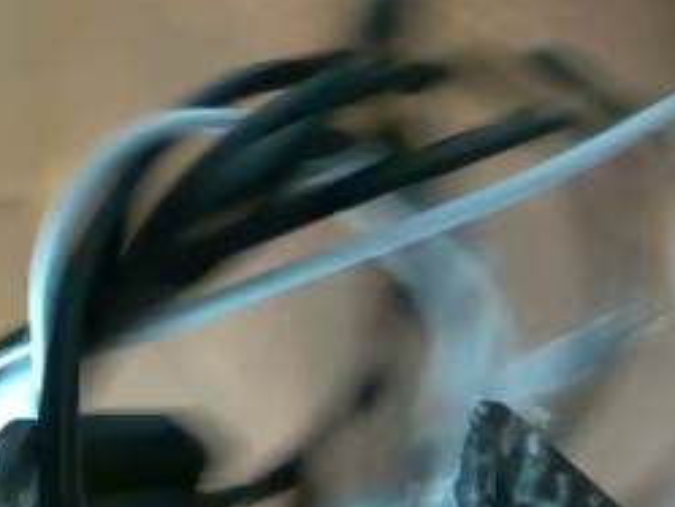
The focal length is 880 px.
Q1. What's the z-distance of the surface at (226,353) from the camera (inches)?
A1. That's 22.1 in.

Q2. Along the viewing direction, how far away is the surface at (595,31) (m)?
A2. 0.316 m or so.

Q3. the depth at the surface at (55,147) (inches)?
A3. It's about 31.6 in away.

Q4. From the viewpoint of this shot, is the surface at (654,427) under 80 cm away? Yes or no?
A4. yes

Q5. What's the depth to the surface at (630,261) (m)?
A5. It's roughly 0.317 m from the lens.

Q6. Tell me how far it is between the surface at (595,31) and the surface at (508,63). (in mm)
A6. It's about 42 mm.

